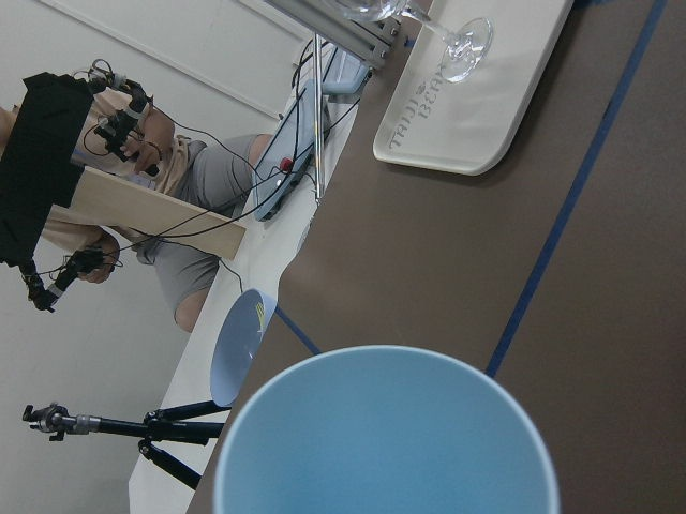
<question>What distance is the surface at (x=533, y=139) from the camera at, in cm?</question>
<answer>about 40.5cm</answer>
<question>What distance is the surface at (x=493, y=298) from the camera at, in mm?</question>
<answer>about 388mm</answer>
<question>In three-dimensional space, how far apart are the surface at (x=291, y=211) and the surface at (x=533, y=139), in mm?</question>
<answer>about 700mm</answer>
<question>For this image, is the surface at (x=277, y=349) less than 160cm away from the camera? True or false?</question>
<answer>true</answer>
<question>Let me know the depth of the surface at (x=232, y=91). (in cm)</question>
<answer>about 244.8cm</answer>
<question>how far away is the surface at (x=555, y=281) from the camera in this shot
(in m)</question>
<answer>about 0.346m</answer>
